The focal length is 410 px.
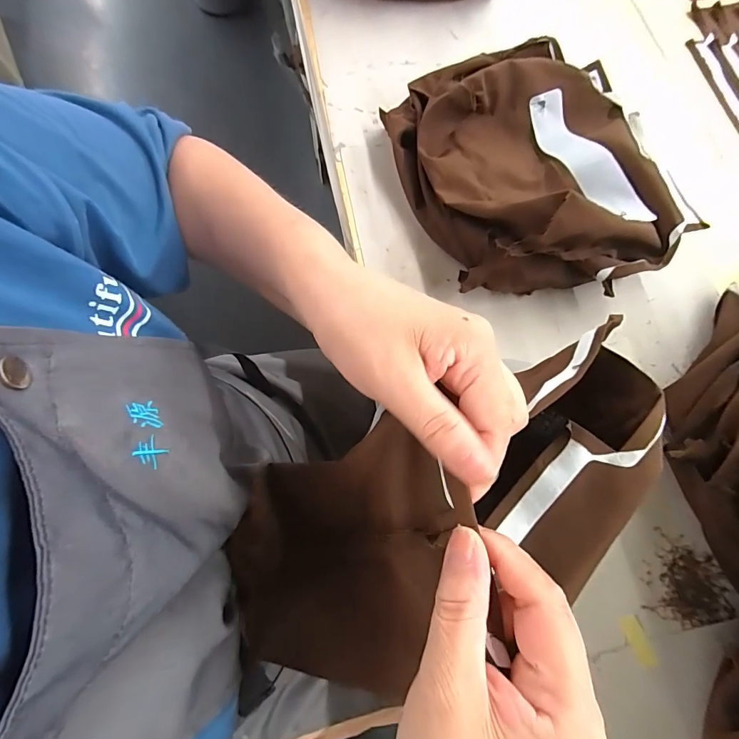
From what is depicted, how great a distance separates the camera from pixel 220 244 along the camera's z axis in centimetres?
27.3

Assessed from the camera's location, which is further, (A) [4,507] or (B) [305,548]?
(B) [305,548]

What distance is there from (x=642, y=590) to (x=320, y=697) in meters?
0.319

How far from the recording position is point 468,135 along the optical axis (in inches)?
16.94

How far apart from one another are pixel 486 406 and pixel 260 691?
27.5 centimetres

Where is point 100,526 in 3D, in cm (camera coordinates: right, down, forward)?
(-10.4, 6.0, 15.8)

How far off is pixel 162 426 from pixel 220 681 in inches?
5.47

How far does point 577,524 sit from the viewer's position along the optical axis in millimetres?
240

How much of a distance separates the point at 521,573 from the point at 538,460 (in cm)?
10.8

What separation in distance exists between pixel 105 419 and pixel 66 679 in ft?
0.345

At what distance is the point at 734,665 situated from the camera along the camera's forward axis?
0.262 metres

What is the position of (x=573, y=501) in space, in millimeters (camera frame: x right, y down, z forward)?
(121, 78, 243)

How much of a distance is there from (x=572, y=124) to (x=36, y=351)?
521 mm

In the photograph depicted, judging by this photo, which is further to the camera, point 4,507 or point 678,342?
point 678,342

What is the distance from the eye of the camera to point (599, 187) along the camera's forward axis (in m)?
0.404

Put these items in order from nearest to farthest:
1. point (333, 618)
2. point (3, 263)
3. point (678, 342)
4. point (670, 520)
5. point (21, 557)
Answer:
1. point (21, 557)
2. point (3, 263)
3. point (333, 618)
4. point (670, 520)
5. point (678, 342)

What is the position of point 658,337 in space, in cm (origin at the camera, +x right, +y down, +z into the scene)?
(29.5, -3.2, 41.8)

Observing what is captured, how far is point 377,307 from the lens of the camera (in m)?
0.187

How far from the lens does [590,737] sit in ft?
0.452

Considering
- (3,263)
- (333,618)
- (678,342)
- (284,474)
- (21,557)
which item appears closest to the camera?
(21,557)

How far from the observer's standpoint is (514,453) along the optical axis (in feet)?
1.003

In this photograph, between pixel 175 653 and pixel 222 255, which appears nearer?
pixel 175 653

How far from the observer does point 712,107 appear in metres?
0.520
